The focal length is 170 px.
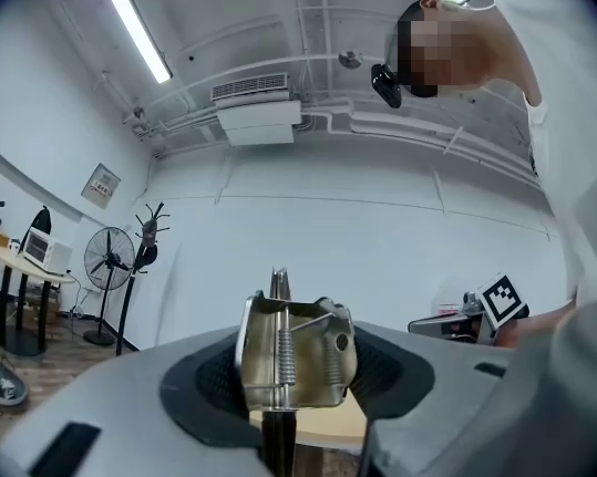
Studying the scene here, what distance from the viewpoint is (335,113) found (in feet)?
4.917

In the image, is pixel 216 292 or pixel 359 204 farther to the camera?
pixel 359 204

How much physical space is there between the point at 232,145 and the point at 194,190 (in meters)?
0.832

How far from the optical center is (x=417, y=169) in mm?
1766

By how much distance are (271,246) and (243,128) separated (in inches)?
59.73

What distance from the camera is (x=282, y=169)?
2.008 meters

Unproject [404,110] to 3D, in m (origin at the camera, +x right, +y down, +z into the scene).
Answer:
(1.295, -1.564, 1.545)

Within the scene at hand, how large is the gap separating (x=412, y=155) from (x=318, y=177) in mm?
1360

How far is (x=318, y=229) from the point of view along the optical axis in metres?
1.616

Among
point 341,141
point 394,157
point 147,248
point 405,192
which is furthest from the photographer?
point 341,141

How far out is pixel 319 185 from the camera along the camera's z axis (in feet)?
6.008

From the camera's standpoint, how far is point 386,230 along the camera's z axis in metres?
1.518

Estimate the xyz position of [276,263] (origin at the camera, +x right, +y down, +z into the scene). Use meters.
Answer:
(-0.206, 0.238, 1.532)

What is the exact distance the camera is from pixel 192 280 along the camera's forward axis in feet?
5.164

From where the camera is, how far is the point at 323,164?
6.431 feet

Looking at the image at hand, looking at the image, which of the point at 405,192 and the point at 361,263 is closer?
the point at 361,263

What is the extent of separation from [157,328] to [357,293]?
2.145 meters
